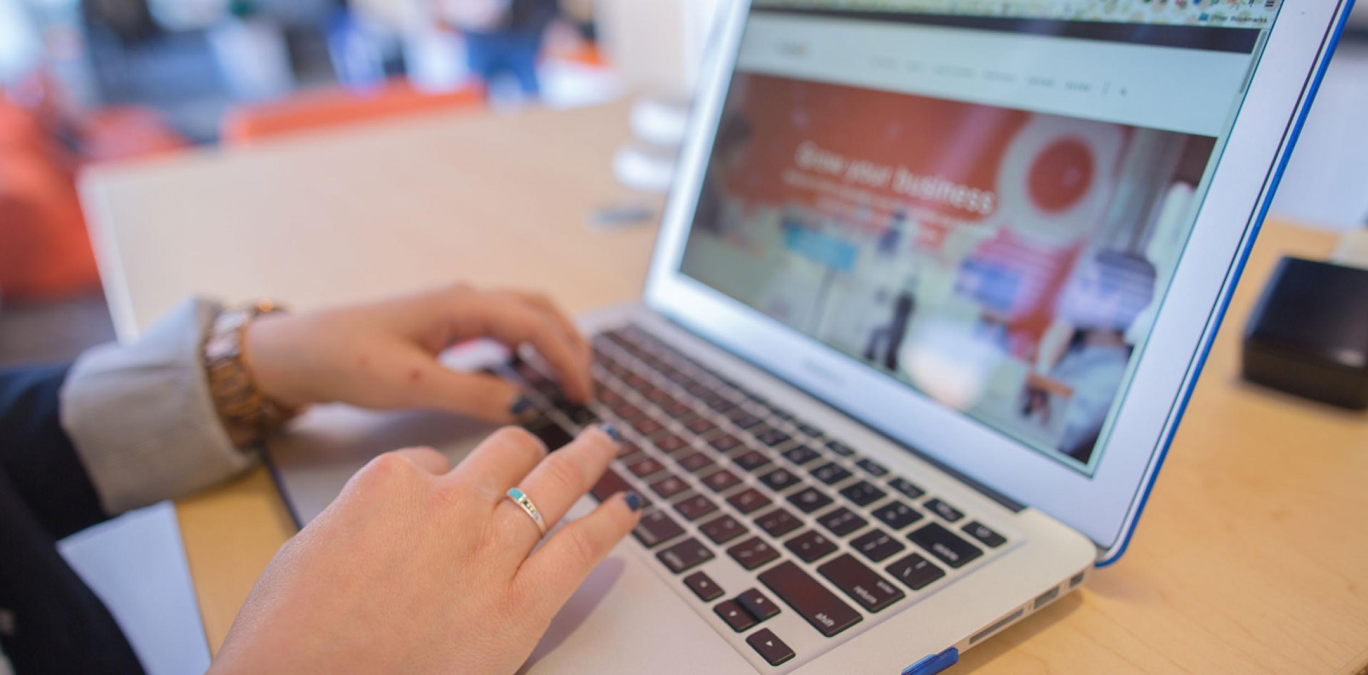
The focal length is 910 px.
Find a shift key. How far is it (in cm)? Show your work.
Location: (810, 599)
Endpoints: (767, 570), (850, 626)
Apparent size = sqrt((850 - 767)^2 + (626 - 570)^2) = 100 px
Real size ≈ 3.7 cm
Depth = focal length * real size / apparent size = 910 * 3.7 / 100 = 33.7 cm
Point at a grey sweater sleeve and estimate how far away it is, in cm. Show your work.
Location: (149, 415)
Endpoints: (138, 506), (171, 311)
Apparent size = sqrt((171 - 138)^2 + (506 - 311)^2) = 198 px
Real size ≈ 9.6 cm
Depth = focal length * real size / apparent size = 910 * 9.6 / 198 = 44.1 cm
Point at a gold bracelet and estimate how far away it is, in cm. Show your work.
Location: (239, 380)
Endpoints: (229, 310), (252, 445)
Apparent size = sqrt((252 - 229)^2 + (445 - 310)^2) = 137 px
Real size ≈ 6.9 cm
Depth = focal length * real size / apparent size = 910 * 6.9 / 137 = 45.8 cm
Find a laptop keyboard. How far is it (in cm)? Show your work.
Location: (759, 503)
Endpoints: (517, 363), (920, 597)
Apparent size = sqrt((920 - 517)^2 + (597 - 363)^2) = 466 px
Real size ≈ 19.6 cm
Depth = focal length * real size / apparent size = 910 * 19.6 / 466 = 38.3 cm
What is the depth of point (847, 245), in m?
0.470
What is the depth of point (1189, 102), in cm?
34.7
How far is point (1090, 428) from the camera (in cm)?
36.3
